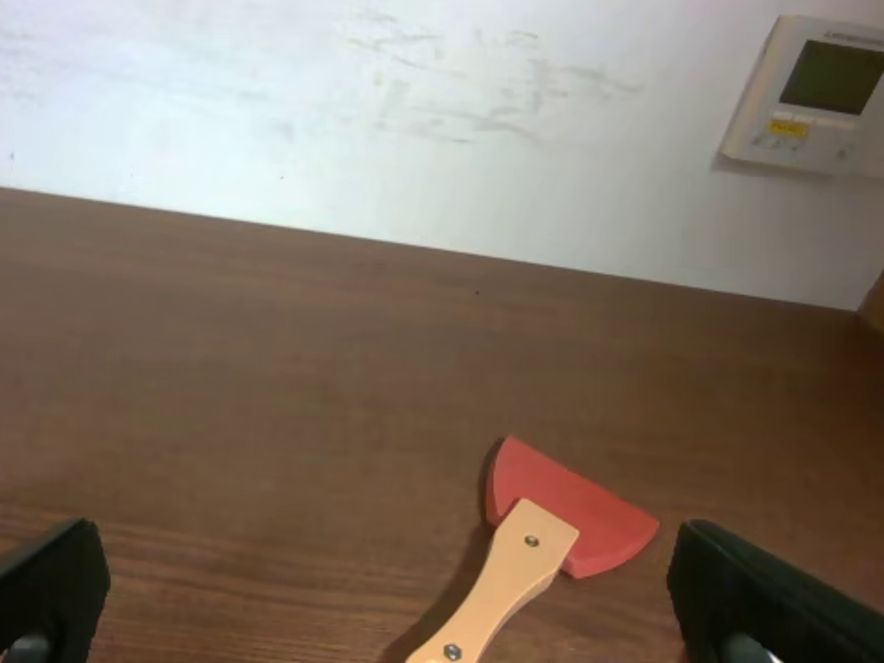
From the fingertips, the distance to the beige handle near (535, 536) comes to 231 millimeters.
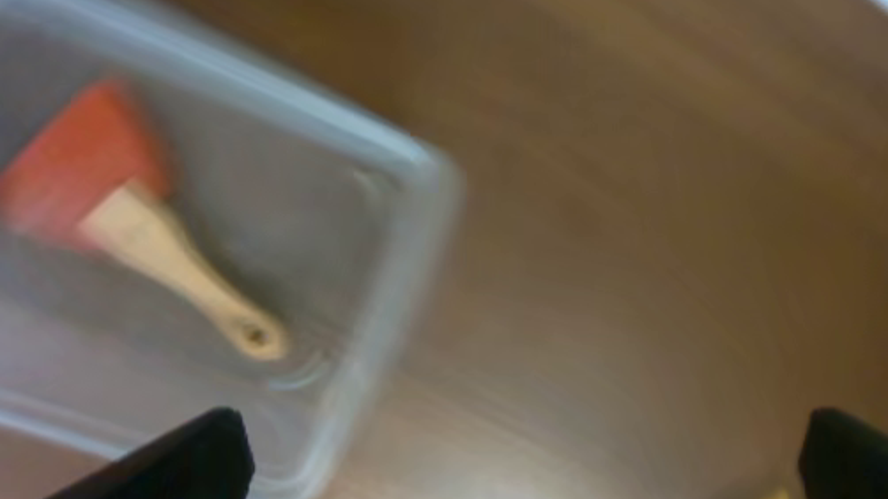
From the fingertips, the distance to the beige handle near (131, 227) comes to 318 millimeters.
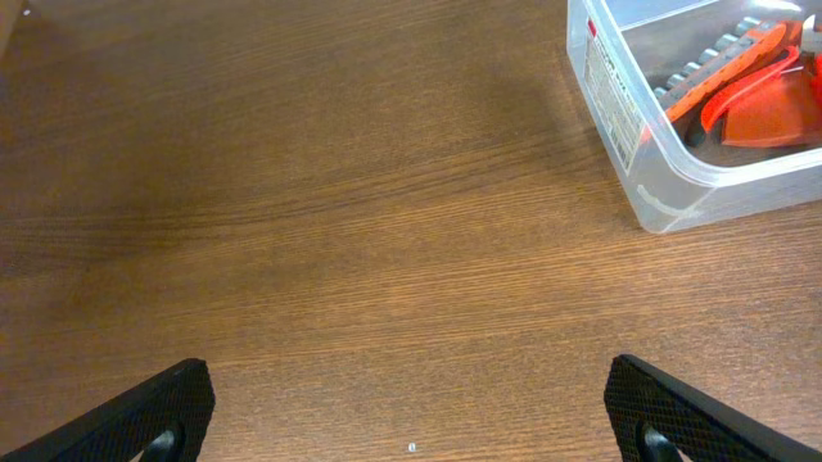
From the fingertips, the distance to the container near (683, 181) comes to 158 millimeters.
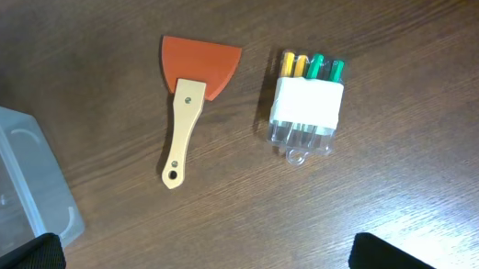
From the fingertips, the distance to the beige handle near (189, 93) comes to 274 millimeters.
